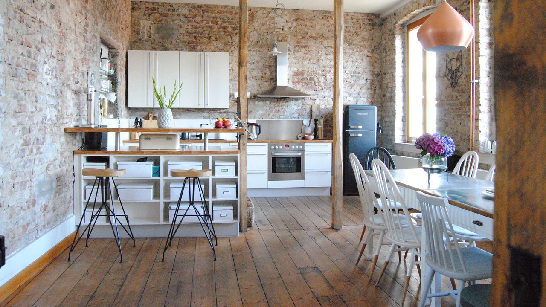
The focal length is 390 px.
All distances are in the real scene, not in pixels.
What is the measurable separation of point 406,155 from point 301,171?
1822 mm

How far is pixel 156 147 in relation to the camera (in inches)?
170

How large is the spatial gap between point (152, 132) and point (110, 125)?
167 cm

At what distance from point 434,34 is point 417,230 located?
146 centimetres

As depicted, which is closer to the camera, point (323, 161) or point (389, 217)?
point (389, 217)

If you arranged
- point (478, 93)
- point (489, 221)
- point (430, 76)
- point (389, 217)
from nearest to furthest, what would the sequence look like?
point (489, 221) → point (389, 217) → point (478, 93) → point (430, 76)

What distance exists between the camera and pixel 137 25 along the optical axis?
6.99m

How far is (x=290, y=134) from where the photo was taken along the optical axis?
24.5 feet

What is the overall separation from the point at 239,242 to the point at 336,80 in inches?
87.1

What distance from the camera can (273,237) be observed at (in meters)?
4.29

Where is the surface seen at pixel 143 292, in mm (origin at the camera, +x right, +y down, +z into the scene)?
(-922, 995, 2818)

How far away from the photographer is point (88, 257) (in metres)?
3.59

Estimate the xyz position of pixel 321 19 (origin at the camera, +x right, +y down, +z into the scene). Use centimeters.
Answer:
(93, -256, 755)

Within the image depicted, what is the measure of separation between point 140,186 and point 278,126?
364 centimetres

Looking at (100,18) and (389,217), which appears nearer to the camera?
(389,217)

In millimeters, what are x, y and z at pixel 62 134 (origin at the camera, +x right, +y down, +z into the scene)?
(-2024, -186, 3785)

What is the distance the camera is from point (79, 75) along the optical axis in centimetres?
426

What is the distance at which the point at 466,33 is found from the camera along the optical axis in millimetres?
2912

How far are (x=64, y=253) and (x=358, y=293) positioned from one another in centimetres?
273

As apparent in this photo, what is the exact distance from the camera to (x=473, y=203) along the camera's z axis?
2.33 meters

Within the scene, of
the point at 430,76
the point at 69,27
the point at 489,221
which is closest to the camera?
the point at 489,221

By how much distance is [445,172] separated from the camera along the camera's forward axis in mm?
3764

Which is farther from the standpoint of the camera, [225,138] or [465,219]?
[225,138]
